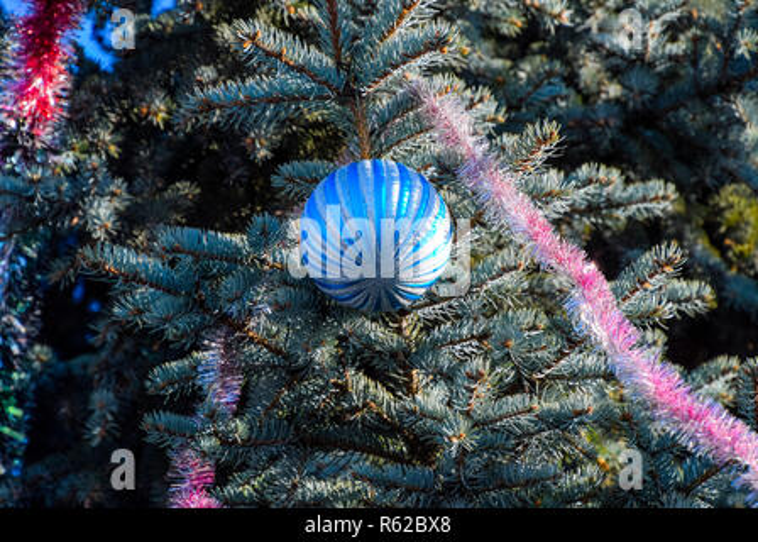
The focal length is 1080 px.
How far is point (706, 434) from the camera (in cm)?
68.0
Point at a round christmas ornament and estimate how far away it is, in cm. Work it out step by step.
Position in the image: (374, 236)
Edge pixels: (300, 237), (450, 232)
Apparent size = sqrt((450 - 300)^2 + (237 - 232)^2) = 150 px
Physical size ≈ 10.0 cm
Depth = focal length * physical size / apparent size = 1080 * 10.0 / 150 = 72.0 cm
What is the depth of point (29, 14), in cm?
74.7
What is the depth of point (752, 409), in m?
0.741
